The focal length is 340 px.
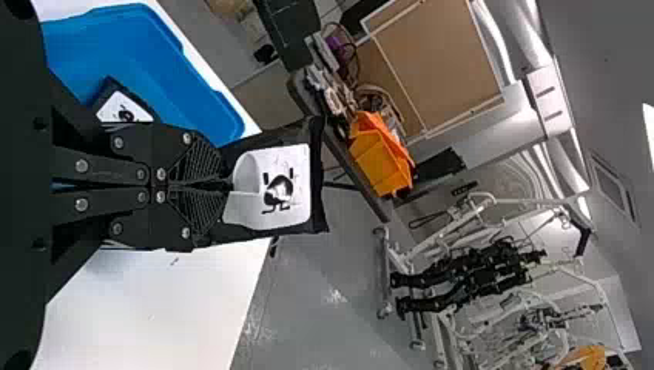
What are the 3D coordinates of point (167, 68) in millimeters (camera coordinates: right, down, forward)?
(-263, -185, 533)

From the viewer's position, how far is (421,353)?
3.234m

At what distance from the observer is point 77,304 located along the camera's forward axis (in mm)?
325

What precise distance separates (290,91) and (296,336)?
1.324 m

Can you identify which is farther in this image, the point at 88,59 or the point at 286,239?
the point at 286,239

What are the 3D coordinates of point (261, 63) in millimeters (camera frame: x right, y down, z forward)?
(-663, -1133, 3157)

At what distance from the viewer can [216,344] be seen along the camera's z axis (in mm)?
440

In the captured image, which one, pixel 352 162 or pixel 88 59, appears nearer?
pixel 88 59

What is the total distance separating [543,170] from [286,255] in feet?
14.270

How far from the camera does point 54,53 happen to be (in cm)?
38.8

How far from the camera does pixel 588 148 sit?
4451mm

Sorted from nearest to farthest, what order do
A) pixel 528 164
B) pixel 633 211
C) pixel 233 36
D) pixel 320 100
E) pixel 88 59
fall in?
1. pixel 88 59
2. pixel 320 100
3. pixel 233 36
4. pixel 633 211
5. pixel 528 164

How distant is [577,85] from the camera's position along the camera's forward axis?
4.015 meters

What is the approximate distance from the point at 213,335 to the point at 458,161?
4.972m

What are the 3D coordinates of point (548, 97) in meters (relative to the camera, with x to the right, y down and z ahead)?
(2.802, -1.111, 4.295)

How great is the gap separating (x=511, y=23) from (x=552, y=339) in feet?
12.869

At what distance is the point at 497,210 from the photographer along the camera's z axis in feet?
15.562

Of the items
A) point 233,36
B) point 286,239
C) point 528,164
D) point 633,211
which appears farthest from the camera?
point 528,164

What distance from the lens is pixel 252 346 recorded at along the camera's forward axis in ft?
5.041

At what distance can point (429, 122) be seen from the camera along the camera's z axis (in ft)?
12.401

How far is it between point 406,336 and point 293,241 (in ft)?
5.438

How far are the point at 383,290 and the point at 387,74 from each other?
2.184 meters
